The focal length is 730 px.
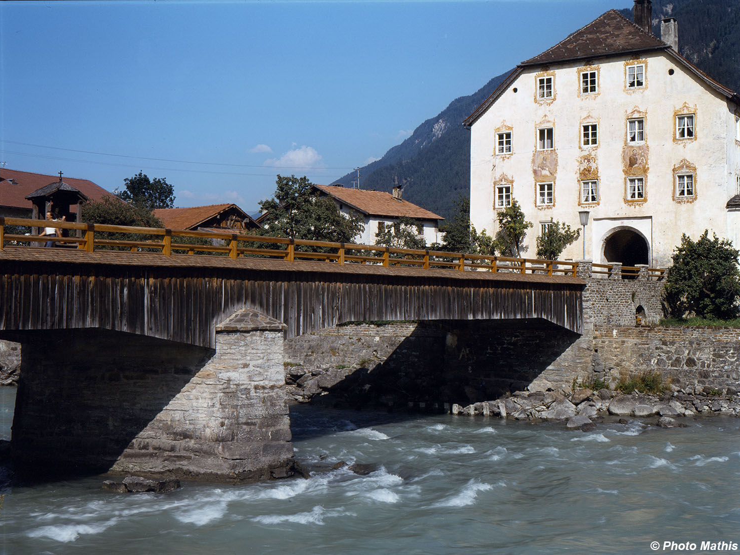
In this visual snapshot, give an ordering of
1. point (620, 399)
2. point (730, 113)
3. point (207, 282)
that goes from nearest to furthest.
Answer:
point (207, 282), point (620, 399), point (730, 113)

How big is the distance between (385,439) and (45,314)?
11828mm

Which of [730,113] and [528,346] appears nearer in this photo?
[528,346]

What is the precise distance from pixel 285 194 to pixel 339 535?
95.8 feet

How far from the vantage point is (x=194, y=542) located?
44.5 feet

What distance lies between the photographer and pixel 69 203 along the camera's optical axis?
17272 millimetres

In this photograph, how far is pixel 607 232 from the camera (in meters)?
38.8

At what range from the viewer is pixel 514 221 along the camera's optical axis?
133ft

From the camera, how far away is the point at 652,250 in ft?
123

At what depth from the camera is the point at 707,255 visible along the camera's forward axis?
1344 inches

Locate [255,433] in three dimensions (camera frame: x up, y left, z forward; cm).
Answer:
(-362, 265, 1685)

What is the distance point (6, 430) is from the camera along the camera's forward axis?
2386 centimetres

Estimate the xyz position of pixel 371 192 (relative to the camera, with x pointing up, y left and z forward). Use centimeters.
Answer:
(733, -11, 6288)

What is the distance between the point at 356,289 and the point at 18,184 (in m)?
39.4

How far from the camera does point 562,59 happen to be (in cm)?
3901

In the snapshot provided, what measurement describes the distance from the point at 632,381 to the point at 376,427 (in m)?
10.8

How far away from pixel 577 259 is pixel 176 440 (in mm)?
28334

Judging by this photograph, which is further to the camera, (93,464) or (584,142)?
(584,142)

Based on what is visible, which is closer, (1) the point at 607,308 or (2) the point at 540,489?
(2) the point at 540,489

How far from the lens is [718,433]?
2285 cm

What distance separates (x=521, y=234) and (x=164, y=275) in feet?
90.5

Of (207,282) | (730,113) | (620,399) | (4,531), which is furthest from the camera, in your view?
(730,113)

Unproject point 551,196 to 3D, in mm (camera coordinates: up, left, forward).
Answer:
(4482, -10003, 40160)
